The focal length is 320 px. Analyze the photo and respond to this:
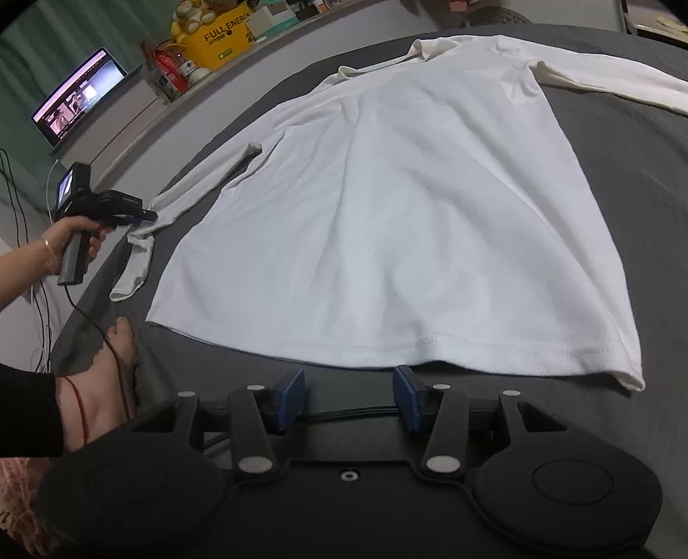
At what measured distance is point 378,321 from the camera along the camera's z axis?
16.7 cm

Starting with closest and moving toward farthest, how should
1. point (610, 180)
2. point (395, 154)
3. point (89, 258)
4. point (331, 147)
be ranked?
point (610, 180), point (395, 154), point (331, 147), point (89, 258)

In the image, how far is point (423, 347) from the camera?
5.78 inches

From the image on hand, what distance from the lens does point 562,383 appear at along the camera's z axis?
4.37 inches

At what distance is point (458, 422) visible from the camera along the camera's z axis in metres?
0.07

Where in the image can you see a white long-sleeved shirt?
(409, 215)

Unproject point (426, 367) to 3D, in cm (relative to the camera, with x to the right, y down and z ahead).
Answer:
(3.6, 3.2, 14.6)

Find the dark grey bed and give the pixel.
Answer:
[624,172]

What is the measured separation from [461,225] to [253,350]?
0.15 meters

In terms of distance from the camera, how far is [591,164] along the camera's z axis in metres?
0.16

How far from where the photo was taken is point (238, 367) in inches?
7.80

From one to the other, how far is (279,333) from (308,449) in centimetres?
7.7

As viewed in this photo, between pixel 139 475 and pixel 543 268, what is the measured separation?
0.560 feet

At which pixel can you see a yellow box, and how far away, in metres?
[219,41], 0.841 metres

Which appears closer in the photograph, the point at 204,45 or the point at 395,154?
the point at 395,154

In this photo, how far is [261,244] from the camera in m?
0.26

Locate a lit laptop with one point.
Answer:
(80, 96)

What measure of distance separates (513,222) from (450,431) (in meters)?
0.13

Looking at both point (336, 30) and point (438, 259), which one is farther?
point (336, 30)

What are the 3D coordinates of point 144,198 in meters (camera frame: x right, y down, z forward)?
(-0.478, -0.236, 0.610)

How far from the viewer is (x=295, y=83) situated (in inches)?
26.13
